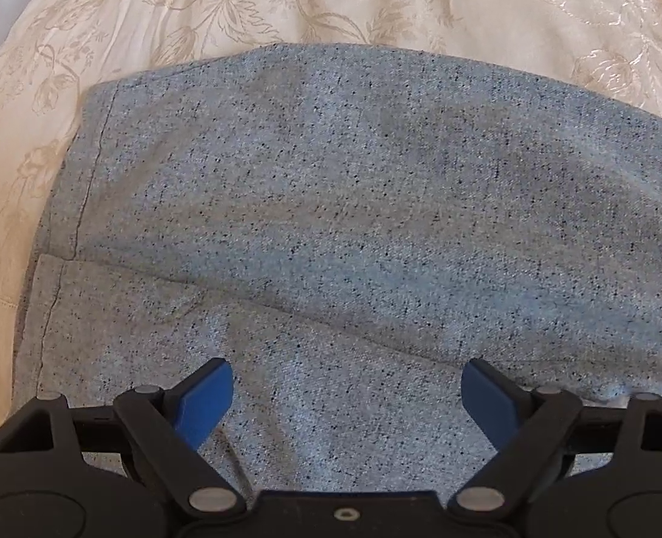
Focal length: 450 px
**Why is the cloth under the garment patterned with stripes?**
The cloth under the garment has a floral pattern, not stripes.

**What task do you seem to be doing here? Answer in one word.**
Folding

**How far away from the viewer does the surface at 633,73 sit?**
I'd say 226 mm.

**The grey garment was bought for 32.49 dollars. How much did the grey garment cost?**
The grey garment cost 32.49 dollars.

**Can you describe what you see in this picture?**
A grey speckled garment with stitched hems lies on a shiny cream fabric with a floral pattern, with the black, blue-padded gripper fingers in front of it.

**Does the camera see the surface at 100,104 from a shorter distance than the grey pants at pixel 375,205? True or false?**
False

